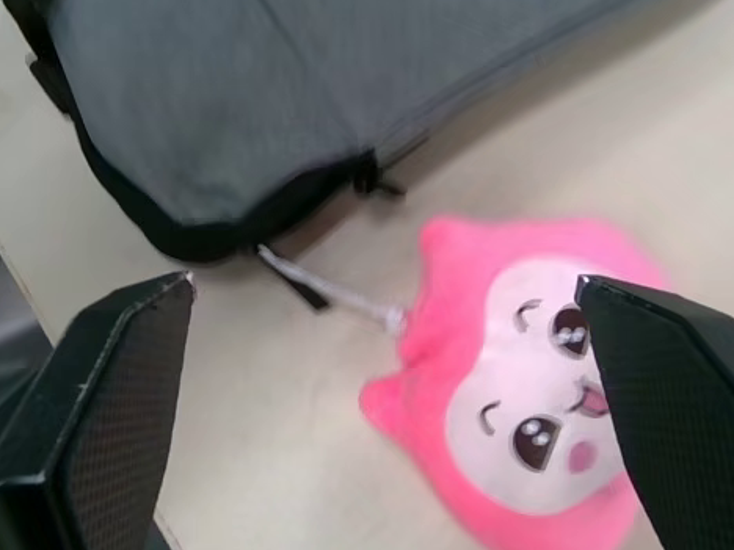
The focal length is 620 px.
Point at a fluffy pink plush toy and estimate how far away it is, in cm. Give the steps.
Location: (494, 403)
Opposite edges: (488, 547), (525, 223)
Size in pixels = sqrt((525 - 488)^2 + (547 - 223)^2) = 326 px
Real size ≈ 8.3 cm
Depth = focal length * real size / size in pixels = 620 * 8.3 / 326 = 15.8 cm
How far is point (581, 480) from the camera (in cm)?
14.1
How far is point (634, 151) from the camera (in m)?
0.205
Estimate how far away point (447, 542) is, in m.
0.170
